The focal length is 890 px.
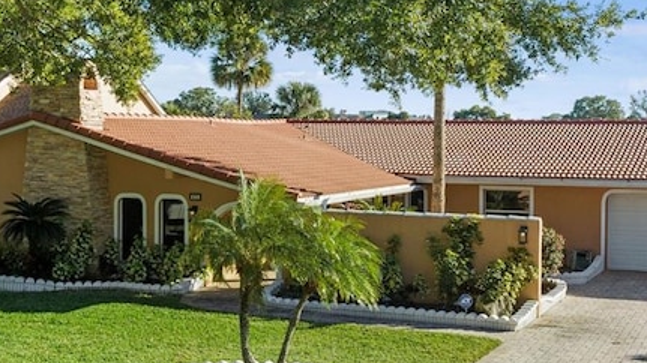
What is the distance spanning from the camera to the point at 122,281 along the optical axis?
62.6ft

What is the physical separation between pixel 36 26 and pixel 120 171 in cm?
573

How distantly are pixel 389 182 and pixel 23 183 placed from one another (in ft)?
30.9

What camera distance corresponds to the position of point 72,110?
20000mm

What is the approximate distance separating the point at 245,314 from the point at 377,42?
4.39m

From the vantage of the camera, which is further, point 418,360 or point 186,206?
point 186,206

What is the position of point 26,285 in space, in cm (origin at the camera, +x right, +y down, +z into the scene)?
(-623, 218, 1879)

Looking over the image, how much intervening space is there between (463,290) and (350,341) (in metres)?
3.36

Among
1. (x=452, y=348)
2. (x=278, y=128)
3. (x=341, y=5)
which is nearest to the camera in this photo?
(x=341, y=5)

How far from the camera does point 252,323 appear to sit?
15545mm

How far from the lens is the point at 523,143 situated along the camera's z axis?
26.0 m

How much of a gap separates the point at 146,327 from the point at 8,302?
3.74m

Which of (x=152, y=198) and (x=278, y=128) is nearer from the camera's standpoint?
(x=152, y=198)

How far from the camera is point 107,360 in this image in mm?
12433

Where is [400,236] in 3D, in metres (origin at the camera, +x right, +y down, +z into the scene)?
(1.50, 1.07, 17.61)

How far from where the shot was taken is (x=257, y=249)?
32.3ft

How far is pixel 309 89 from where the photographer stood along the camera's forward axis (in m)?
52.1

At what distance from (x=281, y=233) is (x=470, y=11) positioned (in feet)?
14.2

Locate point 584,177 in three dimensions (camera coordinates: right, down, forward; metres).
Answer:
(6.65, -0.11, 22.80)

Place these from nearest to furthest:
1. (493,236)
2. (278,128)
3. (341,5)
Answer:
(341,5)
(493,236)
(278,128)

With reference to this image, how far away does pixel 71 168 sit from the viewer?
1978 centimetres

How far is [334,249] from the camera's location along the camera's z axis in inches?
385

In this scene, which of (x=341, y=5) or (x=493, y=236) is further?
(x=493, y=236)
